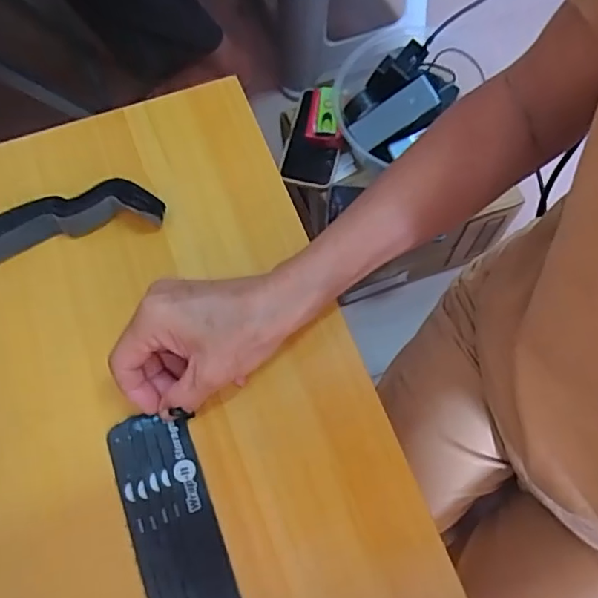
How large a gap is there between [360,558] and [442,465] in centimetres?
11.8

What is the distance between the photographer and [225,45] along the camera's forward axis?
3.380 feet

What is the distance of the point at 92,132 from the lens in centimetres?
42.5

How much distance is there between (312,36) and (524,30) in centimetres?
49.5

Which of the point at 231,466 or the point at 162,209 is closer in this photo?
the point at 231,466

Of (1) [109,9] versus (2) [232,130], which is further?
(1) [109,9]

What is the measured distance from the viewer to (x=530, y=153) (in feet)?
1.158

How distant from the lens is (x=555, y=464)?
0.347 metres

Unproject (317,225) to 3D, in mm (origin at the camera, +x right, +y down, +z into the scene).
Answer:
(32, -125, 943)

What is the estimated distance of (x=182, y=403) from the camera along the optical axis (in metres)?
0.326

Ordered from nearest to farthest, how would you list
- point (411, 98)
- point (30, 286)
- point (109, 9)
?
point (30, 286)
point (411, 98)
point (109, 9)

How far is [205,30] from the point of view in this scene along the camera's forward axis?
904mm

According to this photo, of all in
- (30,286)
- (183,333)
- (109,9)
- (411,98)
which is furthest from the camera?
(109,9)

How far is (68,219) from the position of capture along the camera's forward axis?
388 millimetres

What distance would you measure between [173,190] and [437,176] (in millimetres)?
189

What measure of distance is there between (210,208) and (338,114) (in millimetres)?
442

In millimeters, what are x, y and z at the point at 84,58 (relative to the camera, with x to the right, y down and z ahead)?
(-408, -457, 1068)

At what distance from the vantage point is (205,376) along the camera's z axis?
312 millimetres

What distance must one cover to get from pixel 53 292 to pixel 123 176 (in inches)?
3.81

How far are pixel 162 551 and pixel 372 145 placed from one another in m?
0.584

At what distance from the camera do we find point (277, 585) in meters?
0.318

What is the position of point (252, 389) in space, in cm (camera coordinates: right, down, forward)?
(-2.9, 5.7, 35.3)
